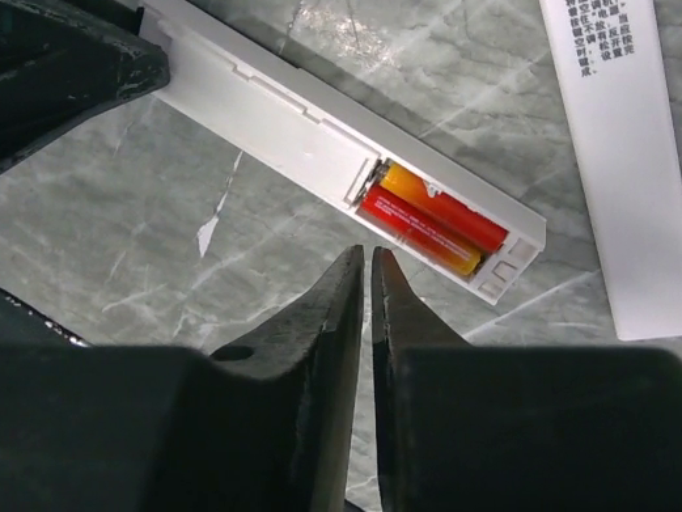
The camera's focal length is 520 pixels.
Give me the width of the slim white remote control at [271, 119], please.
33 mm.
Camera-to-detached white back cover at [610, 108] range?
156 mm.
How far does the slim white remote control at [271, 119] extend at its longest?
145 mm.
